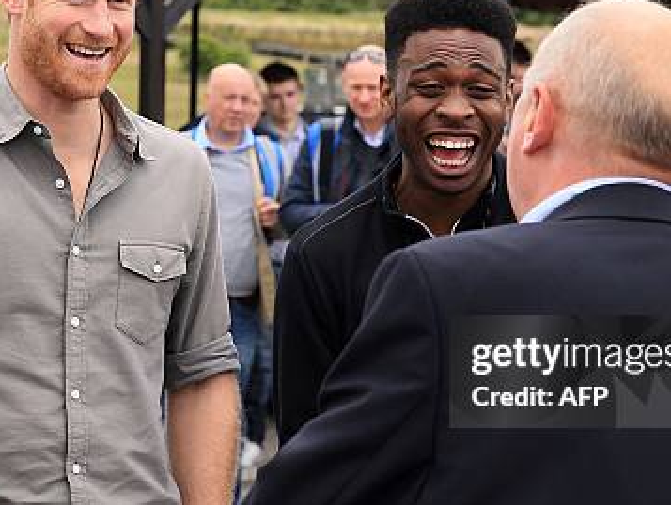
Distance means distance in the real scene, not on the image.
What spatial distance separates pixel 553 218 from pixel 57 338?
50.8 inches

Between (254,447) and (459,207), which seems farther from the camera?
(254,447)

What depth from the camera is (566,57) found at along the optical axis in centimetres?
238

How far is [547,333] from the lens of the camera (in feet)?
7.43

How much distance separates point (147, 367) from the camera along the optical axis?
3.49 meters

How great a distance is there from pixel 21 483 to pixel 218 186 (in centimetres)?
622

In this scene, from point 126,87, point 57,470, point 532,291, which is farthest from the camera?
point 126,87

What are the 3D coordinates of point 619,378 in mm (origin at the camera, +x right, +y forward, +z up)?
(353, 2291, -157)

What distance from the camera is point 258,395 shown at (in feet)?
31.4

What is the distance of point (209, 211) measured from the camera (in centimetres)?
369

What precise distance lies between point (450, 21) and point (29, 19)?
107 centimetres

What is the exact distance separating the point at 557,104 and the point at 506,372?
368 mm

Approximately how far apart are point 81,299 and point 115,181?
255 mm

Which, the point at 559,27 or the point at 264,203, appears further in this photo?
the point at 264,203

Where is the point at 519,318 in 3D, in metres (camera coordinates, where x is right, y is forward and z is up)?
(0.22, 2.24, -0.08)

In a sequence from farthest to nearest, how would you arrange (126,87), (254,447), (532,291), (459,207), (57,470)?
1. (126,87)
2. (254,447)
3. (459,207)
4. (57,470)
5. (532,291)

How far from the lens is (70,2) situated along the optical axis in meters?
3.43

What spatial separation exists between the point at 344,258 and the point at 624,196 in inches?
56.1

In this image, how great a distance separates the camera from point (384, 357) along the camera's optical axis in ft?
7.39

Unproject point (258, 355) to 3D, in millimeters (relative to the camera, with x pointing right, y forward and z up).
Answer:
(-395, 9472, -530)

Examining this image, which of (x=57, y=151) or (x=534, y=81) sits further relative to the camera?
(x=57, y=151)

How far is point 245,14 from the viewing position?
48245 mm

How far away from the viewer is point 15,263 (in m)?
3.33
